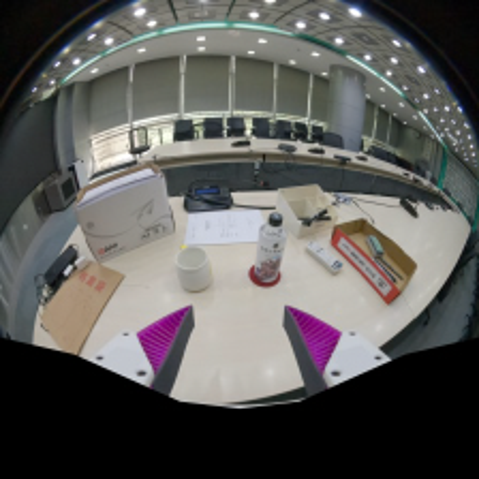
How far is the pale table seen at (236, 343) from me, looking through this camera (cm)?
Approximately 35.9 cm.
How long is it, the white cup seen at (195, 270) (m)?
Probably 0.116 m.
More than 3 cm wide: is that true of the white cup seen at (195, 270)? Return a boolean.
True
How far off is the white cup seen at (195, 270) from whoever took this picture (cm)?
Close to 41.4 cm.
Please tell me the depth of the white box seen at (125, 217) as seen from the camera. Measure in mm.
Roughly 489 mm.
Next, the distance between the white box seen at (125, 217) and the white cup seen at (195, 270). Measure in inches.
I get 11.6 in.
